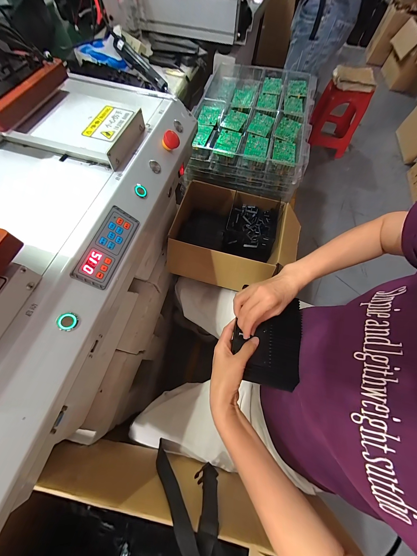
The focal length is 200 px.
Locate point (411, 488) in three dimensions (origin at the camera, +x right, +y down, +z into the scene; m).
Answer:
(0.153, 0.158, 0.159)

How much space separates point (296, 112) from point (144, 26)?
649 mm

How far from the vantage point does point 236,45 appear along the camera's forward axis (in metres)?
0.703

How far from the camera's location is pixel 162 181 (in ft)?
1.153

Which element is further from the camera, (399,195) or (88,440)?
(399,195)

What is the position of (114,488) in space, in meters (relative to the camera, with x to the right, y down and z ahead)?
(-0.162, 0.361, 0.364)

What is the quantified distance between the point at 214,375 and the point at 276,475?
14.8cm

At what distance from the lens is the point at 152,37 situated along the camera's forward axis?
0.730 m

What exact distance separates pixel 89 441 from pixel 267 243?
0.670 meters

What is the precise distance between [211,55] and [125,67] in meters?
0.351

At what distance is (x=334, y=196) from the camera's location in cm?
146.6

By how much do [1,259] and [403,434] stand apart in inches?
15.20

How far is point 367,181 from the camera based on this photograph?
59.40 inches

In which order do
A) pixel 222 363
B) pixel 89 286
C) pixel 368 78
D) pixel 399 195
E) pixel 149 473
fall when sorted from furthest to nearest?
pixel 399 195
pixel 368 78
pixel 149 473
pixel 222 363
pixel 89 286

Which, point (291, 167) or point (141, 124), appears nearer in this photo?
point (141, 124)

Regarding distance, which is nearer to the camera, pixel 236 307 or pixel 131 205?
pixel 131 205

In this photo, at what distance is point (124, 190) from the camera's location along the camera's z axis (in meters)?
0.307

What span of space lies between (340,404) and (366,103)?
1932 millimetres

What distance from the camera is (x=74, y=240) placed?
0.258 metres

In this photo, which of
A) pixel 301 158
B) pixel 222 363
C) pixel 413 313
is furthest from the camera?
pixel 301 158

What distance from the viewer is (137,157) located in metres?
0.323

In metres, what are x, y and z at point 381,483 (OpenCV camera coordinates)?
(0.142, 0.168, 0.173)

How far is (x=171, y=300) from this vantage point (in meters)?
1.009
